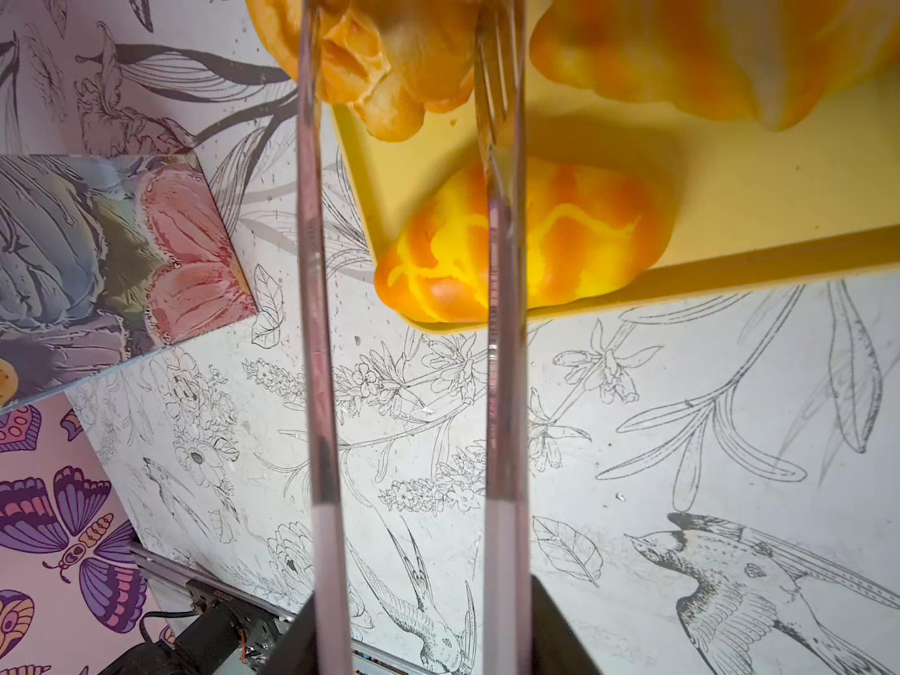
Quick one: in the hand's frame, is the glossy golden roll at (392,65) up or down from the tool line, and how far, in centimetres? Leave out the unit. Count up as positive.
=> 10.7
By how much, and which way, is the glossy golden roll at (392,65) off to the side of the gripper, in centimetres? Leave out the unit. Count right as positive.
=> -1.2
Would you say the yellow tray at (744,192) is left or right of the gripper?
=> right
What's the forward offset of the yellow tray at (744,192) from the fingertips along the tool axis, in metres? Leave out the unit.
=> 0.092
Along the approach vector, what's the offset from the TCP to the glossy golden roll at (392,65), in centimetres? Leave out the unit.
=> 8.7
